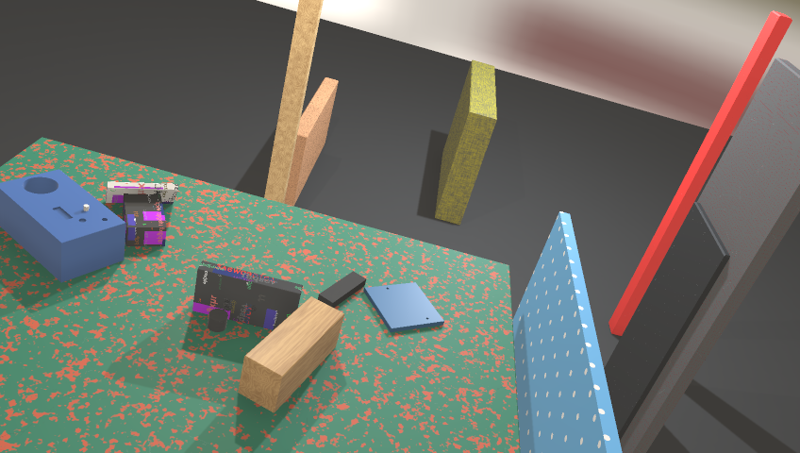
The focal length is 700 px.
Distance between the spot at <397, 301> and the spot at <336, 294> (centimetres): 10.6
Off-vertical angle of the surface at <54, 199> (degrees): 90
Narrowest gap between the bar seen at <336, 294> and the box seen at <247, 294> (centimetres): 7.3
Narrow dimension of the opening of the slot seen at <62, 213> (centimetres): 1.2
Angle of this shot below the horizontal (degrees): 30
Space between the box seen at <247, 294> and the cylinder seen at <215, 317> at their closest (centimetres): 0.6
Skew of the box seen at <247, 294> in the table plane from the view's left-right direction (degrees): 4
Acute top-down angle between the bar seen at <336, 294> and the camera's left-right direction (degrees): 58
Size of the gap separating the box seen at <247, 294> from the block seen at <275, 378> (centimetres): 0.8
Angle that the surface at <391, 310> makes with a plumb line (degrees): 90
